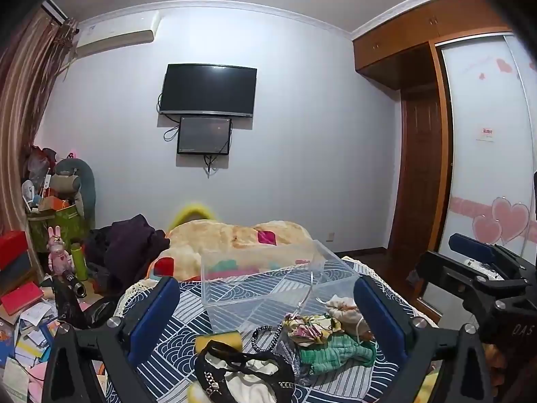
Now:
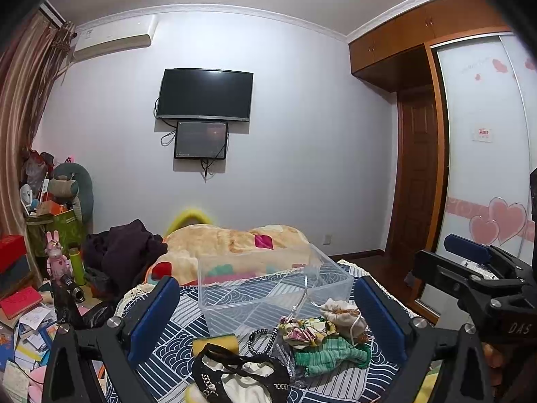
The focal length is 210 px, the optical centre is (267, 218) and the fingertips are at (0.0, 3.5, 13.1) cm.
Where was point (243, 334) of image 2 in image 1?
[247, 331]
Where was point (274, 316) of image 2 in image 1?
[278, 313]
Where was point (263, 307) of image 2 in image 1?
[267, 304]
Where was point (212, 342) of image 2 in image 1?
[215, 339]
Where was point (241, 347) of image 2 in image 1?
[244, 344]
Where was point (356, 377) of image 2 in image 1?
[361, 375]
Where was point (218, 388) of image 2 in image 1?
[221, 387]
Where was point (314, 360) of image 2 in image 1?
[319, 358]
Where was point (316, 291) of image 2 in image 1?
[321, 287]
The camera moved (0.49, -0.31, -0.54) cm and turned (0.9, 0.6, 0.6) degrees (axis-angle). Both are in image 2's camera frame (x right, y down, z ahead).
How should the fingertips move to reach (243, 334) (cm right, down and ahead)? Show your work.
Match in image 1: (247, 331)
Lens distortion: too large to triangulate
Estimated depth ≈ 30.1 cm
Right of the camera ≈ -3.9 cm
Down from the camera ≈ 18.8 cm
Offset = (right, down, depth) - fingertips = (-3.9, 18.8, 30.1) - (0.0, 3.5, 13.1) = (-3.9, 15.3, 17.0) cm
Would closing now pinch that exact spot? no
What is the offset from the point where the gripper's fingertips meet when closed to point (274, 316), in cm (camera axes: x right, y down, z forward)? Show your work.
Match in image 1: (278, 313)
Lens distortion: small
Without the rotation = (278, 313) rotated by (-0.9, -0.6, -0.6) degrees = (277, 317)
Disparity in x = 277 - 274 = 3 px, too small to triangulate
Estimated depth ≈ 30.5 cm
Right of the camera ≈ 1.1 cm
Down from the camera ≈ 15.5 cm
Offset = (right, down, depth) - fingertips = (1.1, 15.5, 30.5) - (0.0, 3.5, 13.1) = (1.1, 12.0, 17.4) cm
Would closing now pinch that exact spot? no
